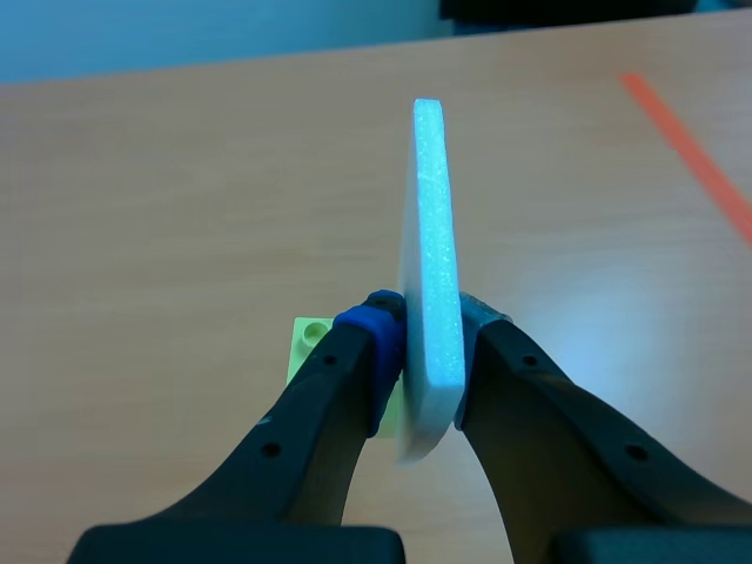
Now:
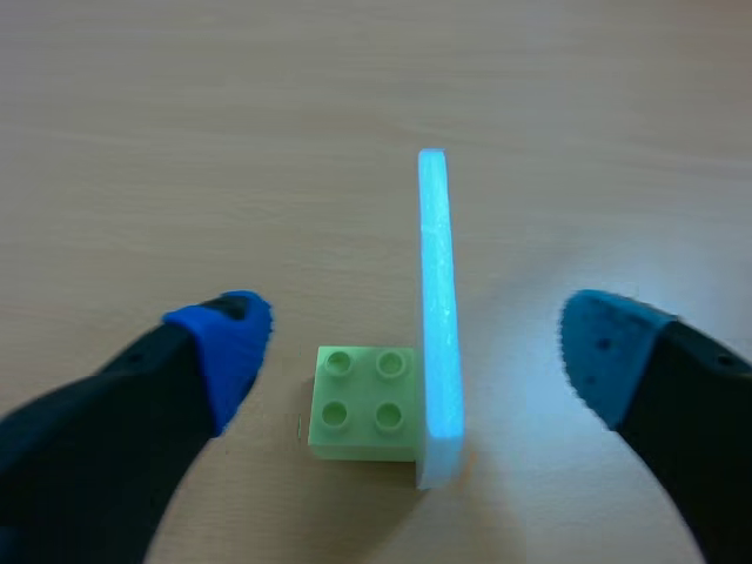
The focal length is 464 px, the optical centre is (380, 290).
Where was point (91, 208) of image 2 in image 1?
[74, 350]
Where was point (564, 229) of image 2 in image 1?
hidden
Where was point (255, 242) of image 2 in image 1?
[206, 359]
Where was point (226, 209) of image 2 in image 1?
[181, 334]
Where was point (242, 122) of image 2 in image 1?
[187, 255]
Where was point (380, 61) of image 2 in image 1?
[293, 181]
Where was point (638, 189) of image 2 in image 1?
[504, 263]
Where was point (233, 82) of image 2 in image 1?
[176, 220]
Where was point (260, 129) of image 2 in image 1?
[201, 259]
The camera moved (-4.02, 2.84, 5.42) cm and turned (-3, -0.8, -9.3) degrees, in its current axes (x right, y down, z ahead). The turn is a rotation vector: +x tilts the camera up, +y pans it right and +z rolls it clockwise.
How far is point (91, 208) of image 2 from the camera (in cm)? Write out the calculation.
Same point in image 1: (74, 350)
Lens distortion: small
Corrected for the turn = (74, 350) rotated by (3, 0.8, 9.3) degrees = (80, 276)
Disparity in y = 276 - 208 = 68 px
Pixels from centre = 276 - 290 = -14 px
Depth = (focal length × move down - pixels from centre × move ahead) / disparity = (464 × 2.84 - (-14) × 5.42) / 68 = (1317.76 - (-75.88)) / 68 = 1393.64 / 68 = 20.5 cm
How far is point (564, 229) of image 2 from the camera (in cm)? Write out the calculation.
Same point in image 1: hidden, so can't triangulate
Depth ≈ 19.7 cm
